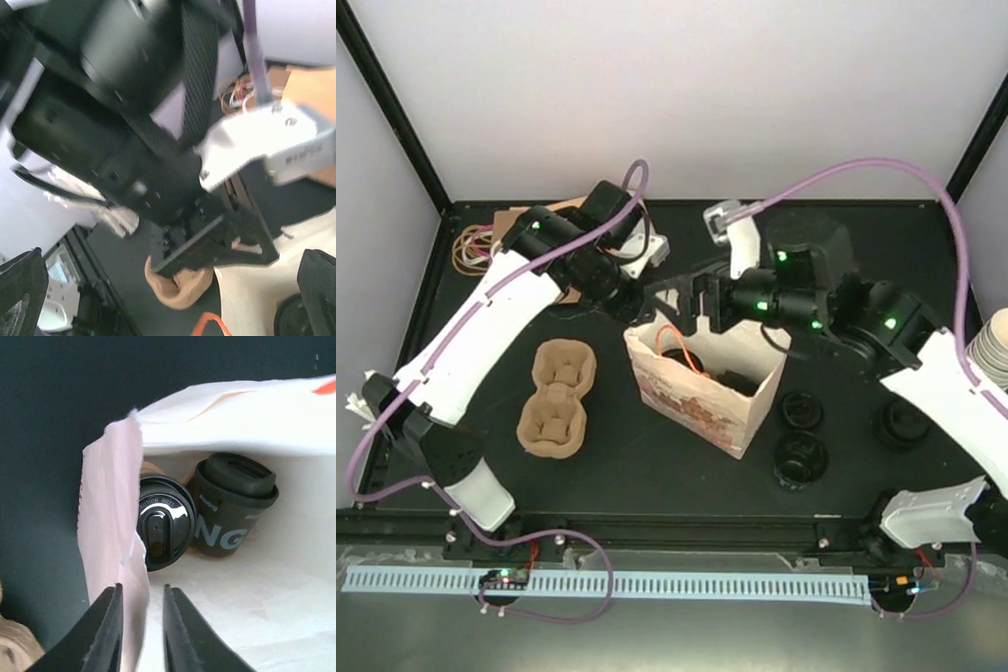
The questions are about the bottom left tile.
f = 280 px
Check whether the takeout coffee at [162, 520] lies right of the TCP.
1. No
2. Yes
2.

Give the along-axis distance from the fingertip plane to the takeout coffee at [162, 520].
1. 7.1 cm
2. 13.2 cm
2.

